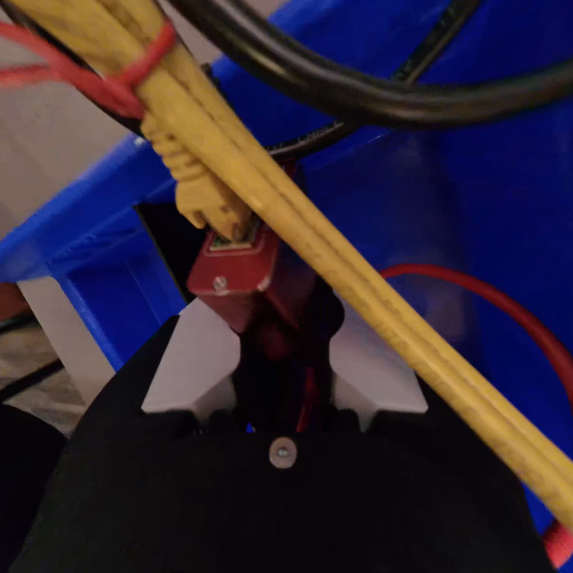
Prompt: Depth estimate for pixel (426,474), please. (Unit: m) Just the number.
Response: 0.047

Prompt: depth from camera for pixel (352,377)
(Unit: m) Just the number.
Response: 0.069

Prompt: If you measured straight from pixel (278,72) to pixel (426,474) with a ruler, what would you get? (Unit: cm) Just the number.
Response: 8.1

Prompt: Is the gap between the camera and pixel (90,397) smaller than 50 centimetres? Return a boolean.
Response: true

